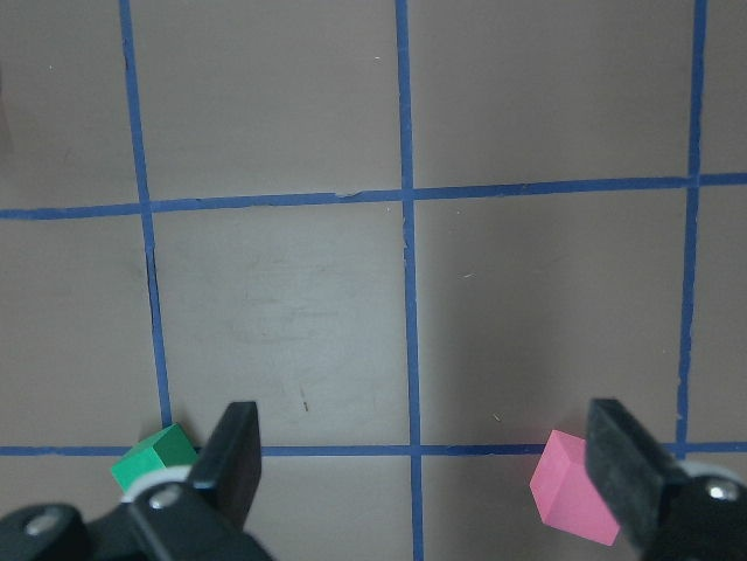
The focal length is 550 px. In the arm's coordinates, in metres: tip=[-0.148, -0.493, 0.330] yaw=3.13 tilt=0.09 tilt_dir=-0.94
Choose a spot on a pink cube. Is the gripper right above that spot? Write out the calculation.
Pink cube: at (572, 507)
Where the gripper would land: (426, 273)
Gap right in the picture ≈ 0.118 m
Gap up in the picture ≈ -0.187 m
Picture right, in the arm's axes = (cos(yaw), sin(yaw)) = (cos(3.13), sin(3.13)) = (-1.000, 0.012)
Picture up, in the arm's axes = (-sin(yaw), cos(yaw)) = (-0.012, -1.000)
Move = gap right × picture right + gap up × picture up = 0.118 × (-1.000, 0.012) + (-0.187) × (-0.012, -1.000) = (-0.116, 0.188) m
Goal = tip + move = (-0.148, -0.493) + (-0.116, 0.188) = (-0.264, -0.305) m
Length of the move = √((-0.116)² + 0.188²) = 0.221 m
Lined up (within 0.02 m)? 0.221 ≥ 0.02, so no
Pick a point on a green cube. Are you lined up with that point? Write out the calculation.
Green cube: at (167, 449)
Where the gripper would land: (426, 273)
Gap right in the picture ≈ -0.237 m
Gap up in the picture ≈ -0.157 m
Picture right, in the arm's axes = (cos(yaw), sin(yaw)) = (cos(3.13), sin(3.13)) = (-1.000, 0.012)
Picture up, in the arm's axes = (-sin(yaw), cos(yaw)) = (-0.012, -1.000)
Move = gap right × picture right + gap up × picture up = -0.237 × (-1.000, 0.012) + (-0.157) × (-0.012, -1.000) = (0.239, 0.154) m
Goal = tip + move = (-0.148, -0.493) + (0.239, 0.154) = (0.091, -0.339) m
Length of the move = √(0.239² + 0.154²) = 0.284 m
Lined up (within 0.02 m)? 0.284 ≥ 0.02, so no
